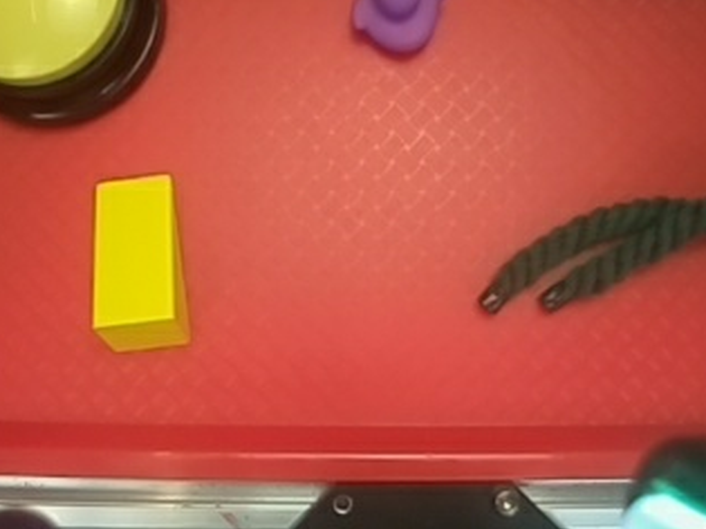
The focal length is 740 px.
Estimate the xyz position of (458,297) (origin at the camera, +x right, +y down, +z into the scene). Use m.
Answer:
(0.040, 0.012, 0.281)

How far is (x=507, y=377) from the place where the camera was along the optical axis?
278mm

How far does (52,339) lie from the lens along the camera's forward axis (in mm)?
278

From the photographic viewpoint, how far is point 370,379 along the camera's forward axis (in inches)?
10.93

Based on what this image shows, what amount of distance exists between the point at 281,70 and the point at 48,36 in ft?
0.277

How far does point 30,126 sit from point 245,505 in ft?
0.549

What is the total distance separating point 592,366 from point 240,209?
0.147 m

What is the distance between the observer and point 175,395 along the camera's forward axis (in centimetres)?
27.6

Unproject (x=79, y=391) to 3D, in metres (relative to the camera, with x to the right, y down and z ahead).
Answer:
(-0.103, 0.047, 0.276)

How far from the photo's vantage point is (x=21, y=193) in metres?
0.283

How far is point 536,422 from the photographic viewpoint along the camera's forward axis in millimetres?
276

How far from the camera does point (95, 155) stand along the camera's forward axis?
28.4cm

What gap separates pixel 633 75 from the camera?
0.292m

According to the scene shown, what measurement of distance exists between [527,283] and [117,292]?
0.150 meters

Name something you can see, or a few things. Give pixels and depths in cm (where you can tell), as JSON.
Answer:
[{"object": "red tray", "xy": [357, 393], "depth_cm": 27.7}, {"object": "small purple duck", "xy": [400, 5], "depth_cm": 27.5}, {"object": "yellow wedge block", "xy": [142, 265], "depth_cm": 26.2}, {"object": "green rope toy", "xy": [657, 247]}]
